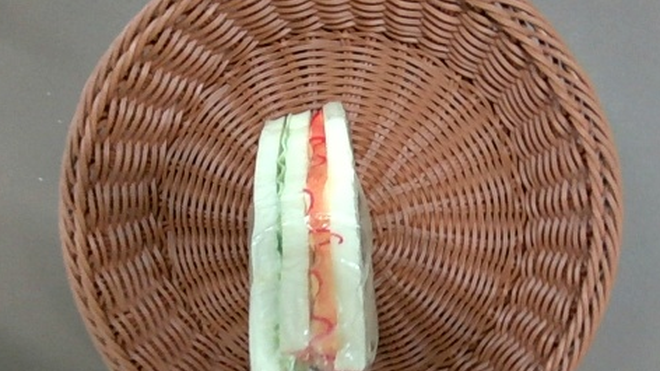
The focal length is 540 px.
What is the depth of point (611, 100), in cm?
31.3
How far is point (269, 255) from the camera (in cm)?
24.0
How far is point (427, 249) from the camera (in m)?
0.318
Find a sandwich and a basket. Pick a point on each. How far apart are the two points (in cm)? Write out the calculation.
Sandwich: pixel (312, 259), depth ≈ 23.6 cm
Basket: pixel (494, 231), depth ≈ 31.6 cm
Difference in the image plane ≈ 10.0 cm
Depth difference = 31.6 - 23.6 = 8.0 cm
Straight-line distance = √(difference in the image plane² + depth difference²) = √(10.0² + 8.0²) = 12.8 cm
